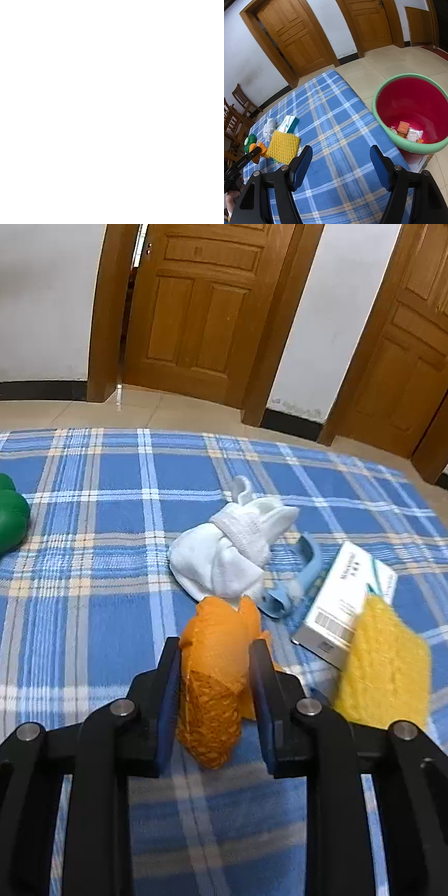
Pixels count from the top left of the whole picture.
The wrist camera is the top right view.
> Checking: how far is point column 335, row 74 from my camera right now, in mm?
380
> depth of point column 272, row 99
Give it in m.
1.964
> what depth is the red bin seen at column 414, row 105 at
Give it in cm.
31.2
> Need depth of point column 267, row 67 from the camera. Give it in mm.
1460
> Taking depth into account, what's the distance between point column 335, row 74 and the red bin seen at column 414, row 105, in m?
0.318
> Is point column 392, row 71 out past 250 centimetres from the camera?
no
